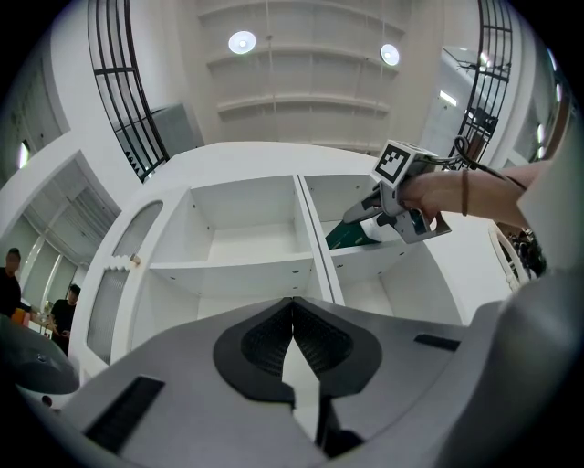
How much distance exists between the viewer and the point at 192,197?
45.2 centimetres

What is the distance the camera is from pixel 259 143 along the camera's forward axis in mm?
1484

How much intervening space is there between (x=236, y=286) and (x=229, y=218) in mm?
325

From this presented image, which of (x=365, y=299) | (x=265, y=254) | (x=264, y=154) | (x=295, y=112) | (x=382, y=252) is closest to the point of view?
(x=382, y=252)

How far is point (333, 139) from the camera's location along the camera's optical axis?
3911 mm

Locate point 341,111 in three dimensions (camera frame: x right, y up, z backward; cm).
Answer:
(155.7, 363.8, -325.0)

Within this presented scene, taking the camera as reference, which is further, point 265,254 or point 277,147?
point 277,147

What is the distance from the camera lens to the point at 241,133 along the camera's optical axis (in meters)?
3.596

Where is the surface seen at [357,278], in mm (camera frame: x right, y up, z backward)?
(212, -148, -400)

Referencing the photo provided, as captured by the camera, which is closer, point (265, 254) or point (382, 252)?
point (382, 252)

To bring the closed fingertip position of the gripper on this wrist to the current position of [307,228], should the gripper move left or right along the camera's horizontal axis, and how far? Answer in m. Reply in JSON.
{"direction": "right", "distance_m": 0.031}

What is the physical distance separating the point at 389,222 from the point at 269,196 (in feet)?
1.315

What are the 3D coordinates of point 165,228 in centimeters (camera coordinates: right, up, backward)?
(-34.9, 0.8, -30.8)

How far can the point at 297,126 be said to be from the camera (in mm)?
3596

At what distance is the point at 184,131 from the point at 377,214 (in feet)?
12.880

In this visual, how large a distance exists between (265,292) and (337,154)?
4.394 feet

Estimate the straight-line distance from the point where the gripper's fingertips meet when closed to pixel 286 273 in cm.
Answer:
19.5

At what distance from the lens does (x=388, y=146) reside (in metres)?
0.173

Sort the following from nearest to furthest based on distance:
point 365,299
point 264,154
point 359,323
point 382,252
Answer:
point 359,323 → point 382,252 → point 365,299 → point 264,154

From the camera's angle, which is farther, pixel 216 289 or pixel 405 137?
pixel 405 137

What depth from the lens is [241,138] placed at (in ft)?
12.154

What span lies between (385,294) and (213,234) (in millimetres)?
749

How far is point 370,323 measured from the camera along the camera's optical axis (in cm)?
6.1

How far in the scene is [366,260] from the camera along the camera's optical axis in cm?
30.1

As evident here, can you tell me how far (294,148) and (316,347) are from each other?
155.1 cm

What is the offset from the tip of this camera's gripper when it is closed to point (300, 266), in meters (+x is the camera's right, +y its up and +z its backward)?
(0.013, -0.018, -0.168)

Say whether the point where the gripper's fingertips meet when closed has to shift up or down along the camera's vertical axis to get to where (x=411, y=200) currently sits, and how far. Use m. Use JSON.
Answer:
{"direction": "up", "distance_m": 0.100}
